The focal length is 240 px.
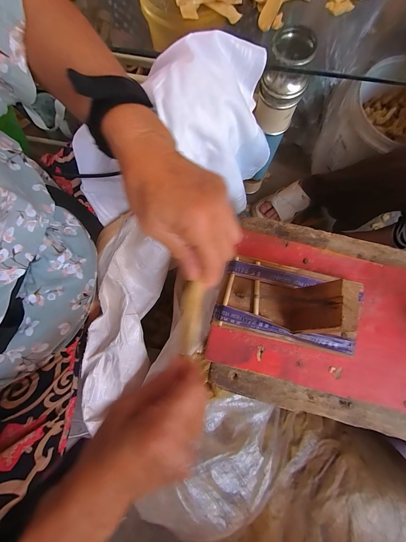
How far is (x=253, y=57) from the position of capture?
31.8cm

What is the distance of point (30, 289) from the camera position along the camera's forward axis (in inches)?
11.14

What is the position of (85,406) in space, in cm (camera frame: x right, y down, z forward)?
(-20.4, 23.6, 41.4)

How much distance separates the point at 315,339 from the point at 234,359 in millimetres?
93

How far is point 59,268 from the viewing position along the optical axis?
0.30 metres

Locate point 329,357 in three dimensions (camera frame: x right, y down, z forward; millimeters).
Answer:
(149, 102, 280)

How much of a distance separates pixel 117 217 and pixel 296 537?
0.62m

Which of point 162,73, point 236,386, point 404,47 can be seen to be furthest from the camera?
point 404,47

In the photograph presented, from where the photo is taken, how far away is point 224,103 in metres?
0.31

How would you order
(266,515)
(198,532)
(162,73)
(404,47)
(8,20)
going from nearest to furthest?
(8,20)
(162,73)
(198,532)
(266,515)
(404,47)

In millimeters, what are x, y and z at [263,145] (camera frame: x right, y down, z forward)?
(100, -209, 397)

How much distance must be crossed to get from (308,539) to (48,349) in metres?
0.54

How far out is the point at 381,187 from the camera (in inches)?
19.90

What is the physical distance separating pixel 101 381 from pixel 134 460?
1.018 feet

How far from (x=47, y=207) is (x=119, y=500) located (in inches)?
12.08

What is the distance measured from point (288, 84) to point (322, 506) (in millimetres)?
729

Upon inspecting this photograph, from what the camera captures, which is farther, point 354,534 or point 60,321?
point 354,534

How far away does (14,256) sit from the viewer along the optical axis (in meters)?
0.26

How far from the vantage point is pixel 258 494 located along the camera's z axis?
1.287 ft

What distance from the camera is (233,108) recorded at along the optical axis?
319 millimetres

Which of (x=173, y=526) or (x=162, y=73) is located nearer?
(x=162, y=73)

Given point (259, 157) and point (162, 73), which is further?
point (259, 157)

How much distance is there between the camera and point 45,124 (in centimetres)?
61.2
